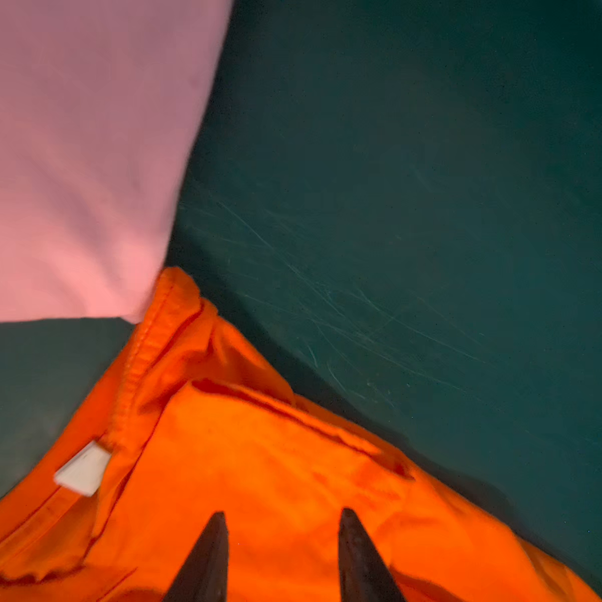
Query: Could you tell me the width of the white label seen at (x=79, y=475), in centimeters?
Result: 1.9 centimeters.
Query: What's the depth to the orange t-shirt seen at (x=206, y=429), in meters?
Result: 0.185 meters.
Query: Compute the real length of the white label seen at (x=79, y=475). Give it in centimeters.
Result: 2.9 centimeters.
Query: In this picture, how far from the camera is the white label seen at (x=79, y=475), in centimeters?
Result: 18.2 centimeters.
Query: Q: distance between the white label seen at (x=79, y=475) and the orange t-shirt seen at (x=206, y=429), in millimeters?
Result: 71 millimeters.
